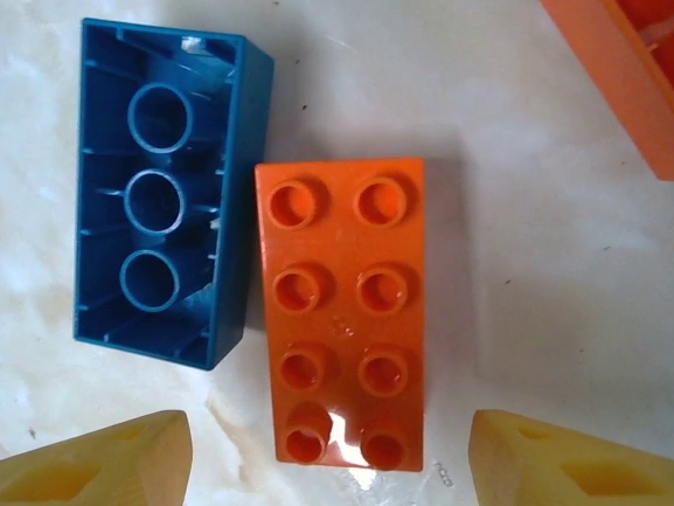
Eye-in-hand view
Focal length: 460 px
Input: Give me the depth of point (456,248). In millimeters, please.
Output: 102 millimeters.
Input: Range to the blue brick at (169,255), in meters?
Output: 0.091 meters.
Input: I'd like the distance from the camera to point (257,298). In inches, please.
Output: 4.4 inches.
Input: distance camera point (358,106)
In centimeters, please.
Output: 10.0 centimeters.
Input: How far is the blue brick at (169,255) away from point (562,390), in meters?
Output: 0.091 meters.
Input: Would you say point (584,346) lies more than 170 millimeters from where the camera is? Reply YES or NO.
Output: NO.
